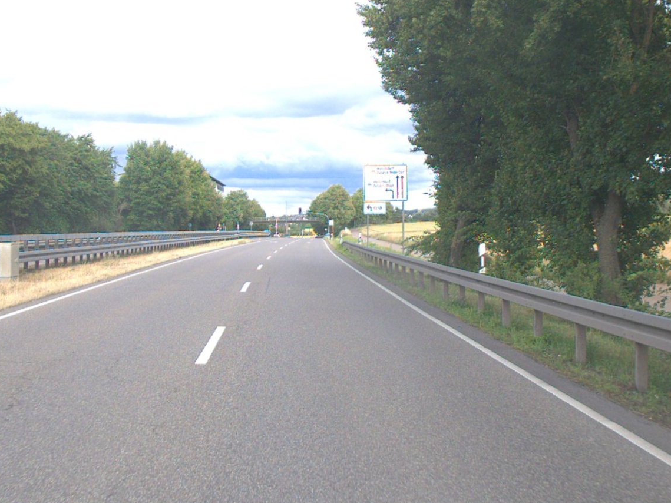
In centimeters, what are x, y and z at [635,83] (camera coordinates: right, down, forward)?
(557, -297, 1780)

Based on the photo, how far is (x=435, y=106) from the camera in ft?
99.1

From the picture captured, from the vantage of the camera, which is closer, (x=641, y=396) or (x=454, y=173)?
(x=641, y=396)

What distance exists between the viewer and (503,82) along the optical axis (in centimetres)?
2071

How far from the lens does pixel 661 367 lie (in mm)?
11825

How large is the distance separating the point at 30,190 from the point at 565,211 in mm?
53484

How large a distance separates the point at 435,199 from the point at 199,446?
32250mm

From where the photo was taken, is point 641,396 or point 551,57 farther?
point 551,57

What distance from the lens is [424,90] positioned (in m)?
30.4

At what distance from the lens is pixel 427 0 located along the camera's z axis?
1798 cm

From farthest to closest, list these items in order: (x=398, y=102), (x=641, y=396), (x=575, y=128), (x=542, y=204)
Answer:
(x=398, y=102), (x=542, y=204), (x=575, y=128), (x=641, y=396)

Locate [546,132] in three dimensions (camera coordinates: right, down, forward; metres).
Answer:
(4.52, -2.42, 20.49)

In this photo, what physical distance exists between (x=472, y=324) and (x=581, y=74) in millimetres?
5256

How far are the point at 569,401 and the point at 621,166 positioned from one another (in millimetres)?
9737

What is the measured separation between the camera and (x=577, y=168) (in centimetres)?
1918

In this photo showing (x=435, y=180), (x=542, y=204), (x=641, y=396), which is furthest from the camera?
(x=435, y=180)

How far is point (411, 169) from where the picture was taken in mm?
54037

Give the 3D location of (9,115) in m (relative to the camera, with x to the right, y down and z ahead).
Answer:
(-22.94, -9.08, 65.79)

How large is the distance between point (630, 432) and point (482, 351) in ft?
14.9

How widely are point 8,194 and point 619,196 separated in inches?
2212

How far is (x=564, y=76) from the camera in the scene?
19181 millimetres

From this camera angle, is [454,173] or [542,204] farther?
[454,173]

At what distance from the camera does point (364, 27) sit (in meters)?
32.9
